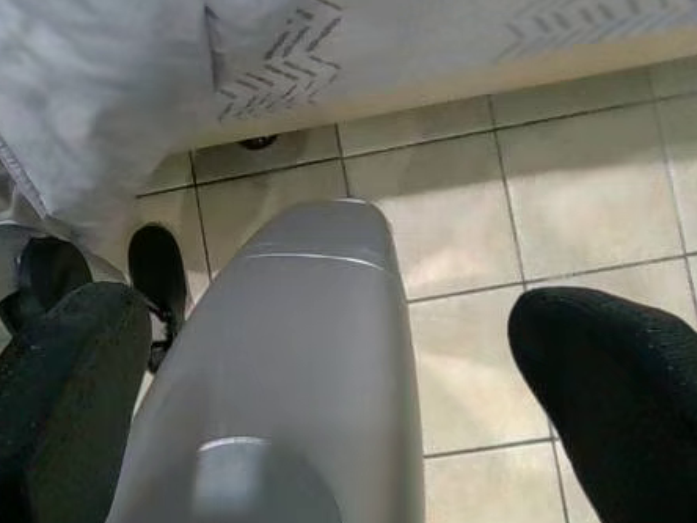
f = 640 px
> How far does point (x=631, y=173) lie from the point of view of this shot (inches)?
29.5
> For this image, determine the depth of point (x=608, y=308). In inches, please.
3.5
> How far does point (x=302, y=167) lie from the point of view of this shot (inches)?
28.7
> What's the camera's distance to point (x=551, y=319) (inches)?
4.0
